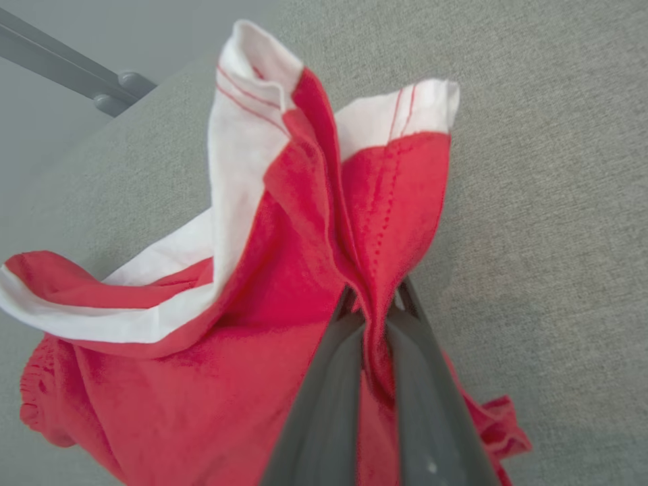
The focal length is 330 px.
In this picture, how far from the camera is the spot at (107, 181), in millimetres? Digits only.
277

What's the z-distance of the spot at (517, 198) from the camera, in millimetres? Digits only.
139

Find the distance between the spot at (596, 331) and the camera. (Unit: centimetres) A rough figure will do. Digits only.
12

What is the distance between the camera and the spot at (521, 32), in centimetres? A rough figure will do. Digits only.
15

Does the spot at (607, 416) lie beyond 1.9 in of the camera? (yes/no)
Yes

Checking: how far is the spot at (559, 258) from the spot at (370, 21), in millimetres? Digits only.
172

